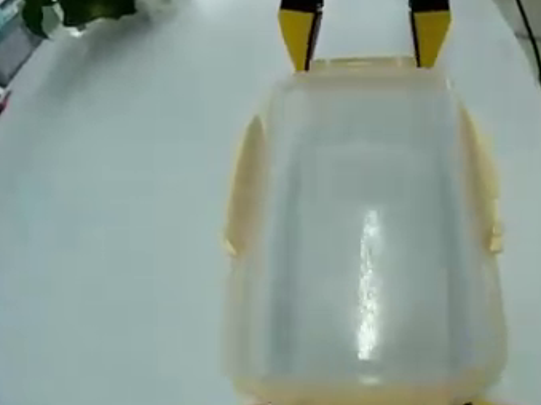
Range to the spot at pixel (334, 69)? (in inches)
8.0 inches
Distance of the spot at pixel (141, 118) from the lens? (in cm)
34.1 centimeters
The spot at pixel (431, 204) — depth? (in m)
0.200 meters
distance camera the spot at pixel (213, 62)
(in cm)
35.5 centimeters
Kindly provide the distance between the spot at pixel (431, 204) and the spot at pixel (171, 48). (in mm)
383 millimeters
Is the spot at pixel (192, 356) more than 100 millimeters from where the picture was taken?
yes
